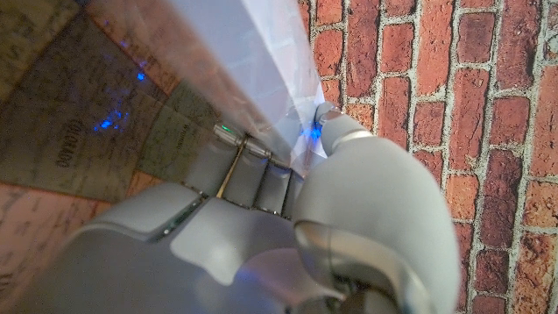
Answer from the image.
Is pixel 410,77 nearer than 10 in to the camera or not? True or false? False.
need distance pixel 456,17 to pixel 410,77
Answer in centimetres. About 12.2 cm.
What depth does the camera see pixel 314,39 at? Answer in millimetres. About 428 mm.
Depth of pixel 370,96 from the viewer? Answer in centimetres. About 41.3 cm.
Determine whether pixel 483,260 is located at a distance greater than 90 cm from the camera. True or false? False.
